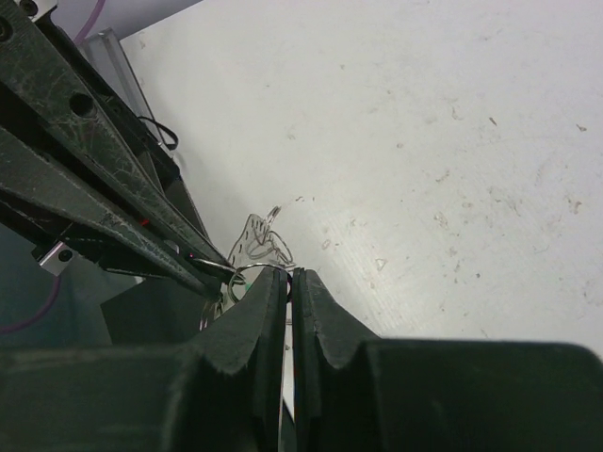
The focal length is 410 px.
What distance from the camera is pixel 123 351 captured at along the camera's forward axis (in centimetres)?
3.2

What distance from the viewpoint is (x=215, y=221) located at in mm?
458

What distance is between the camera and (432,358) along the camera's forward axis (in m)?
0.032

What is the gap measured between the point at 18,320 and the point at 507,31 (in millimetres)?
670

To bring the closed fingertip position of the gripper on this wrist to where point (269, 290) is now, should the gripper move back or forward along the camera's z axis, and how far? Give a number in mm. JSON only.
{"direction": "back", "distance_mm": 34}

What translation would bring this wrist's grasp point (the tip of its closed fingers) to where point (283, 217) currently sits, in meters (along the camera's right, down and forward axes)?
(-0.015, -0.027, 0.301)

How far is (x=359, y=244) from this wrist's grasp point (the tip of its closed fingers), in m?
0.287

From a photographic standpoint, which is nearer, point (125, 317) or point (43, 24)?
point (43, 24)

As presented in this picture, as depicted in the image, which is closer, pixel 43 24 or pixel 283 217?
pixel 43 24

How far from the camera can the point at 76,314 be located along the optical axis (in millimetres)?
434

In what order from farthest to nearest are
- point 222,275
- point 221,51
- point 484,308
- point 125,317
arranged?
point 221,51 > point 125,317 > point 484,308 > point 222,275

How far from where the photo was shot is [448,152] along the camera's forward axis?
1.498 feet

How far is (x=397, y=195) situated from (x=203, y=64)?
31.8cm

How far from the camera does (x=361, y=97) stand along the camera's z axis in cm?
49.8

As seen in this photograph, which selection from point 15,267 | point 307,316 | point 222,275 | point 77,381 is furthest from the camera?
point 15,267

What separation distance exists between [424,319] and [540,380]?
0.383m

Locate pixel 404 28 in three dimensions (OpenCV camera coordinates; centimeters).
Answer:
(13.5, -25.8, 53.1)

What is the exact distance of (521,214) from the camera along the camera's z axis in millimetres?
420

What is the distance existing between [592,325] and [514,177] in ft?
0.527

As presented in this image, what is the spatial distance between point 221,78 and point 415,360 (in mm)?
555

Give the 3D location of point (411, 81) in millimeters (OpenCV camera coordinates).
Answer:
(134, -176, 498)

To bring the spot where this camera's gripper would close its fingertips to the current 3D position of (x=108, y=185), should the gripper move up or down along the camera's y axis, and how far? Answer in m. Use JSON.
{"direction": "up", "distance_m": 0.032}

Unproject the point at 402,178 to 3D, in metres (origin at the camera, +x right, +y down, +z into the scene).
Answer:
(0.111, -0.052, 0.451)

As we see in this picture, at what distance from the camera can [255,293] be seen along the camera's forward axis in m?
0.111

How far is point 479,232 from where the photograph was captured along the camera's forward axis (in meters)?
0.418

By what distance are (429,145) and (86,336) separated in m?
0.426

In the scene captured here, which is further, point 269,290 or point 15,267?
point 15,267
